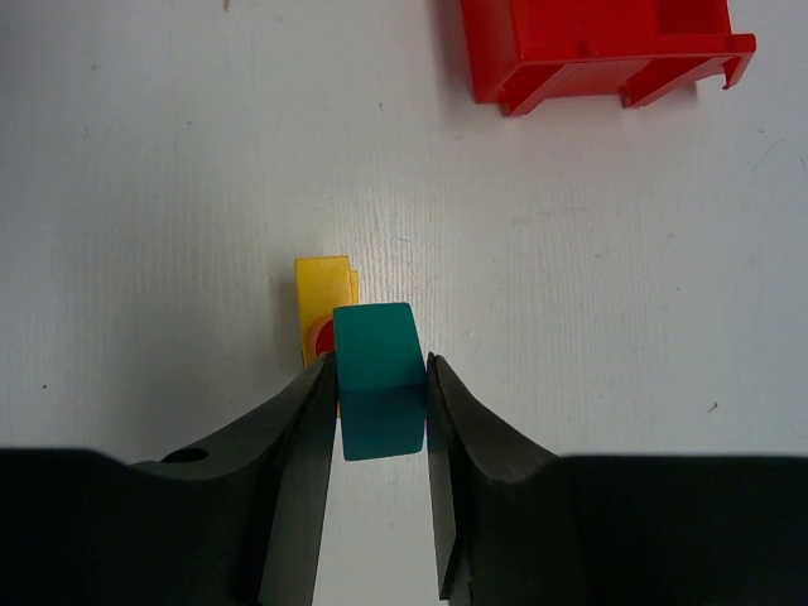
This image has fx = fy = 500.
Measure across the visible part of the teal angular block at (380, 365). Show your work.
Real span: about 4.8 cm
Opposite edges: (376, 304), (388, 456)
Span in the image = sqrt((388 - 376)^2 + (456 - 304)^2) = 152 px
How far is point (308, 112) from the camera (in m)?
0.29
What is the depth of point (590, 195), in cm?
32.8
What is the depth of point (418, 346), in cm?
14.6
